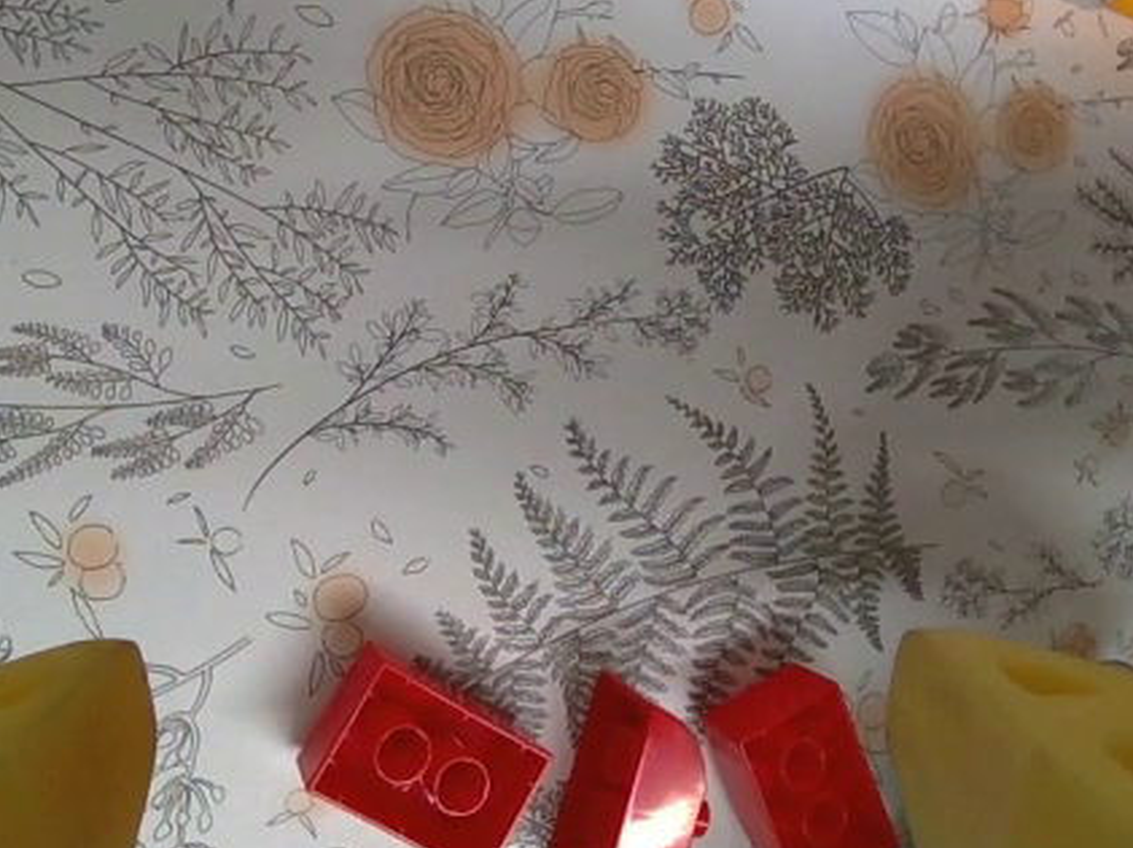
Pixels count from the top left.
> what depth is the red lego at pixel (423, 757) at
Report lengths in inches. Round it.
About 9 in from the camera.
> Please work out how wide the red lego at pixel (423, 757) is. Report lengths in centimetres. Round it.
3 cm, roughly.
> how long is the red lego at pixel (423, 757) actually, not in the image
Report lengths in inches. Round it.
Best guess, 2 in.
